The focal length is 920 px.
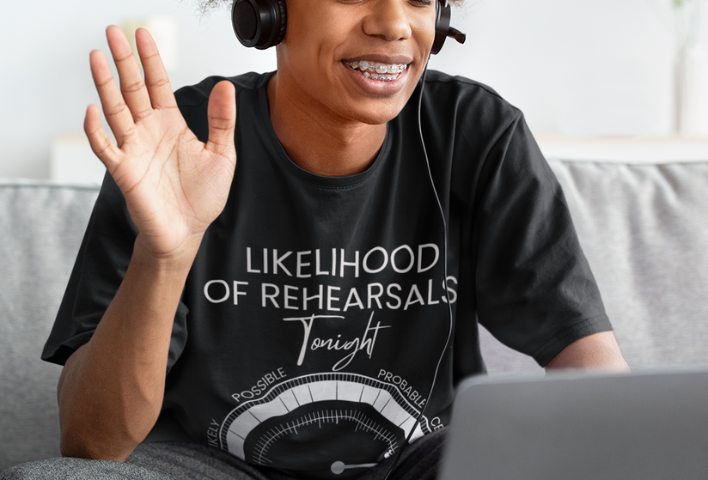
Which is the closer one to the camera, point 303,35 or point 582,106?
point 303,35

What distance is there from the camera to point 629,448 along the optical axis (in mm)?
568

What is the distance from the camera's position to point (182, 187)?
898mm

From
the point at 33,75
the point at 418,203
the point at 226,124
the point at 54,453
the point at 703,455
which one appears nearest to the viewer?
the point at 703,455

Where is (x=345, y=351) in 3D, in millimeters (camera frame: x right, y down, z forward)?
(-10, 132, 1094)

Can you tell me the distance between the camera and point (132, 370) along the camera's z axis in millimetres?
916

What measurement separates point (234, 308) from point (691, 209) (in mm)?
780

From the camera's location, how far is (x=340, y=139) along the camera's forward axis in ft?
3.56

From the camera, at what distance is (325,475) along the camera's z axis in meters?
1.10

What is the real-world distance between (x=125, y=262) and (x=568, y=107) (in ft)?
8.22

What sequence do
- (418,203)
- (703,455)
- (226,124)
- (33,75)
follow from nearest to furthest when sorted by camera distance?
(703,455) → (226,124) → (418,203) → (33,75)

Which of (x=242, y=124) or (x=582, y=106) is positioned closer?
(x=242, y=124)

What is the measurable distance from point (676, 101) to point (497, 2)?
0.73 m

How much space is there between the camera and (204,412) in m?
1.10

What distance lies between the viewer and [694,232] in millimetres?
1431

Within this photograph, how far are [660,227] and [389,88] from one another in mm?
641

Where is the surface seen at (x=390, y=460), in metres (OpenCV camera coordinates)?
(0.04, 0.27, 1.12)

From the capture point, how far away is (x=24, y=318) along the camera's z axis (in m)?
1.34

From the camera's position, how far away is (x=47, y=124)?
10.6 ft

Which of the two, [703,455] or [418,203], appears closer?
[703,455]

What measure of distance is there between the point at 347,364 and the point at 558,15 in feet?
8.30

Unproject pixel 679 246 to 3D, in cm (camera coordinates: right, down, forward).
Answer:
(51, 1, 142)

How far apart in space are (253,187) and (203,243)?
9cm
